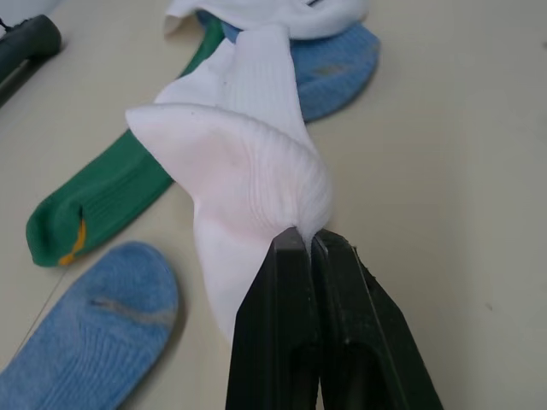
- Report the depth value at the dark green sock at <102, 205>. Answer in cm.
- Roughly 21.5 cm.
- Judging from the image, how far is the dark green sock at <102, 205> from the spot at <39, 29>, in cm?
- About 30.2 cm, straight-line.
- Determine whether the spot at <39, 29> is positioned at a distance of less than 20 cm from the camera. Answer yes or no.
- no
